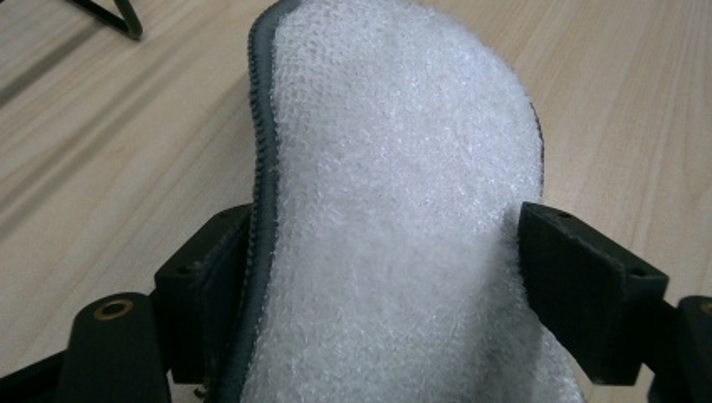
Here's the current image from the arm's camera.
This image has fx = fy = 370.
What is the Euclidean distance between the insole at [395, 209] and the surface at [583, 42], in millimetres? Around 128 millimetres.
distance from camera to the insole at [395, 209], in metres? It's 0.087 metres away.
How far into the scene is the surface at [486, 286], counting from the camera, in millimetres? I'd say 86 millimetres.
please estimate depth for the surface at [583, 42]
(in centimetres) It's about 15.3 centimetres away.
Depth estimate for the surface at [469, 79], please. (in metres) Close to 0.109 metres.
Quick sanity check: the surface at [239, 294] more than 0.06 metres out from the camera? Yep
